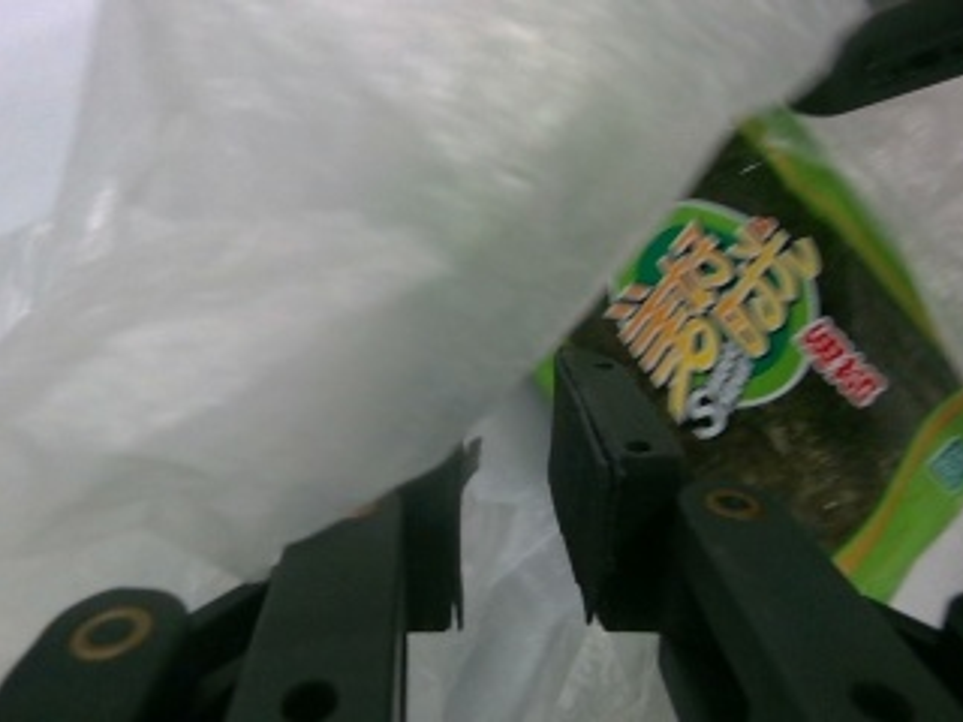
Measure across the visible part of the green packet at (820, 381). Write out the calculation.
Physical size ≈ 8.7 cm
Edge pixels: (670, 216), (948, 521)
Size in pixels = sqrt((948 - 670)^2 + (521 - 216)^2) = 413 px
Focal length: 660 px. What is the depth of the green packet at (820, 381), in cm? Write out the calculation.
Depth = focal length * physical size / size in pixels = 660 * 8.7 / 413 = 13.9 cm
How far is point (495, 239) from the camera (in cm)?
13.8
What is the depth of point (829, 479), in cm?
13.5
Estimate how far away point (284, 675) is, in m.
0.052
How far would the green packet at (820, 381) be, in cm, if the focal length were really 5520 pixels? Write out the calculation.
Depth = focal length * physical size / size in pixels = 5520 * 8.7 / 413 = 116.3 cm
